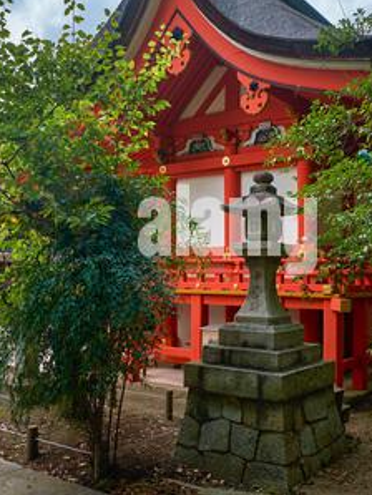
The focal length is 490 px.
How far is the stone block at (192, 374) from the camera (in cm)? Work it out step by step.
Edge pixels: (193, 362), (193, 388)
True size ≈ 21.4 cm
Size in pixels = 388 − 362 = 26 px
Depth = focal length × true size ÷ size in pixels = 490 × 21.4 ÷ 26 = 403.3 cm
